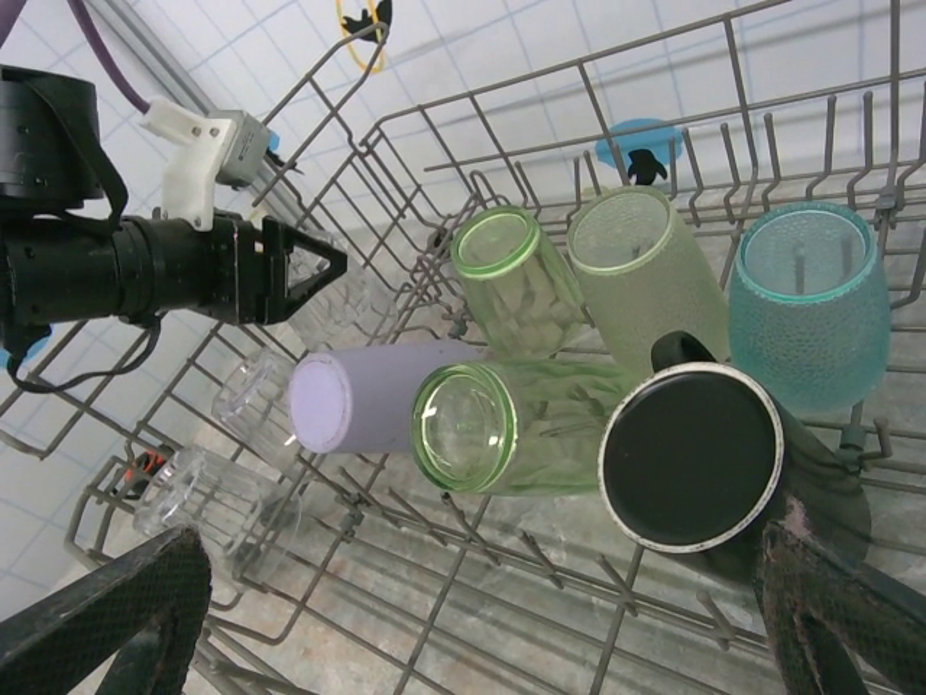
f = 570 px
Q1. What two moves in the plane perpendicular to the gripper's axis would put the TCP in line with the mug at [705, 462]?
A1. right 8.9 cm, down 6.4 cm

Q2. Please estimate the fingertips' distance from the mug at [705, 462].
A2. 15.5 cm

